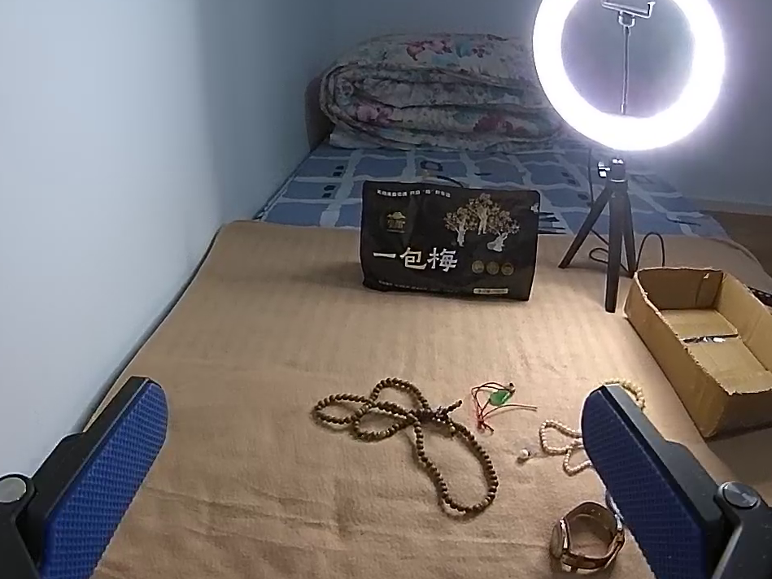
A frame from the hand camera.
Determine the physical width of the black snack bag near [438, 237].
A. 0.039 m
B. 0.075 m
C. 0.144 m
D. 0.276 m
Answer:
C.
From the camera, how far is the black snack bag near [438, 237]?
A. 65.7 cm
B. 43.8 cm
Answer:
A.
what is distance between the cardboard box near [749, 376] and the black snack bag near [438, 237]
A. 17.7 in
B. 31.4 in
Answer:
A.
